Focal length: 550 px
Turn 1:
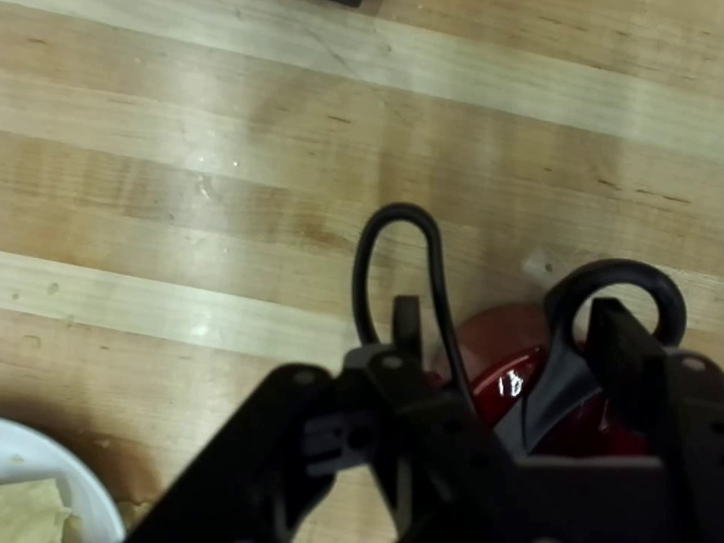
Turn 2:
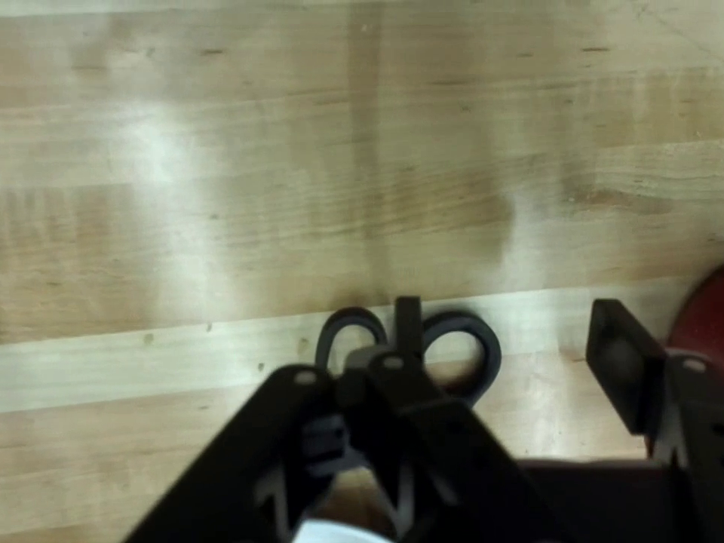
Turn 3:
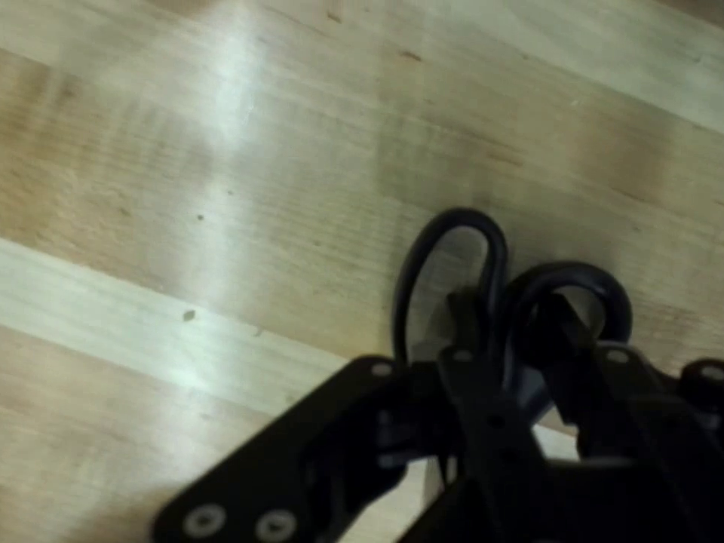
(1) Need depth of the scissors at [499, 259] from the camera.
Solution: Looks like 6.4 inches.
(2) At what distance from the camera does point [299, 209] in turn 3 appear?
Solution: It's roughly 6.8 inches from the lens.
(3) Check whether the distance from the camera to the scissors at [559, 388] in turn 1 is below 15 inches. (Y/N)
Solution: Y
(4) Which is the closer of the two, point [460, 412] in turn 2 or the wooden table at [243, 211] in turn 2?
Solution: Point [460, 412] in turn 2 is the nearer one.
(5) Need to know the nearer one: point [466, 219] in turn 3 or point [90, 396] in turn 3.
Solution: Closer: point [466, 219] in turn 3
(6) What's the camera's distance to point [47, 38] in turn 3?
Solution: That's 6.6 inches.
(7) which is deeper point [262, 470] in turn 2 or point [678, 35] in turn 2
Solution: Point [678, 35] in turn 2, it's more distant.
